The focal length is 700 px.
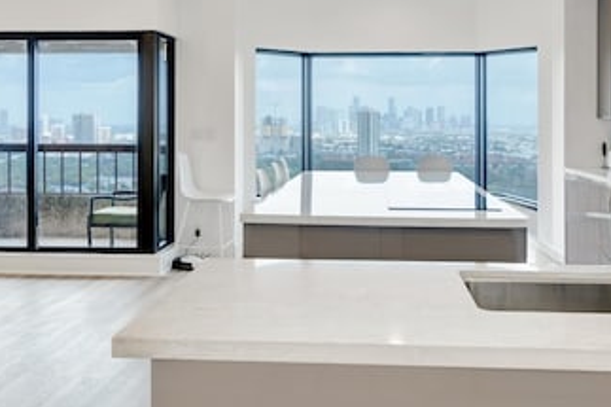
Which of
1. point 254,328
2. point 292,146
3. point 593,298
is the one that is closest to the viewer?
point 254,328

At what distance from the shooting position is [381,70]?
7.74 metres

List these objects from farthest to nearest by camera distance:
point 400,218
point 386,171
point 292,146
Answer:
1. point 292,146
2. point 386,171
3. point 400,218

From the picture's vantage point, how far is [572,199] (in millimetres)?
5605

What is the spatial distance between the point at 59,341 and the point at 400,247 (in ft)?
7.01

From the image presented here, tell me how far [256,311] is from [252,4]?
235 inches

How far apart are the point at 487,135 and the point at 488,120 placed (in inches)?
6.6

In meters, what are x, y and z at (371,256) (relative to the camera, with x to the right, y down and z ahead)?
(0.31, 0.24, 3.24)

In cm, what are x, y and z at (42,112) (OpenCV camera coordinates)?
(-223, -78, 596)

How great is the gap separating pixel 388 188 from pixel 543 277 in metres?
2.58

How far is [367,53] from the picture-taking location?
297 inches

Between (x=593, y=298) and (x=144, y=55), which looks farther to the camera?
(x=144, y=55)

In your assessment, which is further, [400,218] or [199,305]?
[400,218]

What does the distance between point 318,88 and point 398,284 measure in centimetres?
625

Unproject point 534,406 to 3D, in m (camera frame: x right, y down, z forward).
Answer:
(0.46, 0.40, 1.44)

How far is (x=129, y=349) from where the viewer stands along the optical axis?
4.22ft

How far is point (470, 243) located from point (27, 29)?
434 cm

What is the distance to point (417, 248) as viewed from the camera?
127 inches

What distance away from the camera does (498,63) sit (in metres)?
7.29

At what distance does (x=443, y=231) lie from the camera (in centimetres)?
321

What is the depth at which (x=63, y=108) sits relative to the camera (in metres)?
5.96

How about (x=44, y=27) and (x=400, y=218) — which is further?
(x=44, y=27)

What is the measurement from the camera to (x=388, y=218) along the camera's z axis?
3163mm
